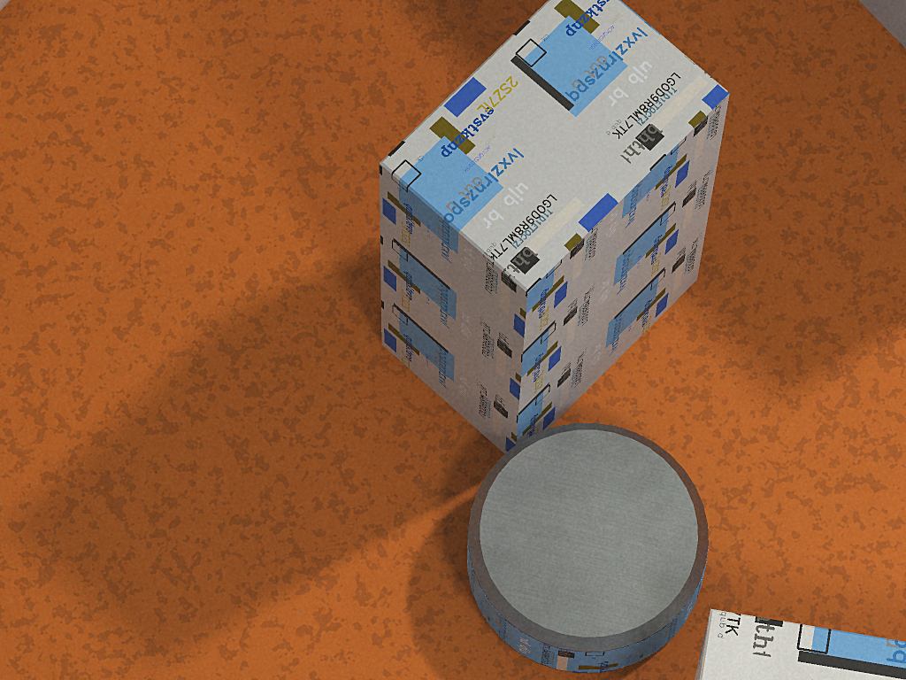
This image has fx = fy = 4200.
Which of the box located at [547, 214] and the point at [14, 19] is at the greater distance from the camera? Answer in a sentence. Comparing the box located at [547, 214] with the point at [14, 19], the object at greater depth is the point at [14, 19].
The point at [458, 547] is how far from the camera? Answer in a sentence. The point at [458, 547] appears at a camera distance of 1.51 meters.
distance from camera to the point at [549, 629]? Tell me briefly. The depth at the point at [549, 629] is 1.47 meters.
Estimate the distance from the camera to the can located at [587, 547]. Tell me briefly. The depth of the can located at [587, 547] is 1.48 meters.
What's the as-the-crow-flies distance from the can located at [587, 547] to the box located at [547, 214]? Answer in a sentence. The straight-line distance between the can located at [587, 547] and the box located at [547, 214] is 0.15 meters.
